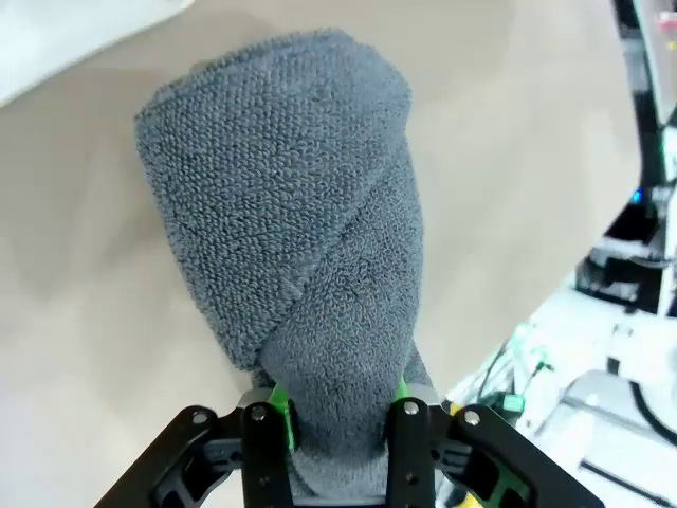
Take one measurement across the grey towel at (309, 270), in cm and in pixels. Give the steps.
Real span ~ 7.3 cm
Edge pixels: (200, 309), (422, 232)
Span in pixels = sqrt((422 - 200)**2 + (309 - 232)**2) = 235 px
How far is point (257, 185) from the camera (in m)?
0.096
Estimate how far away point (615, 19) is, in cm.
44.4
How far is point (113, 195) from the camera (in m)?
0.164
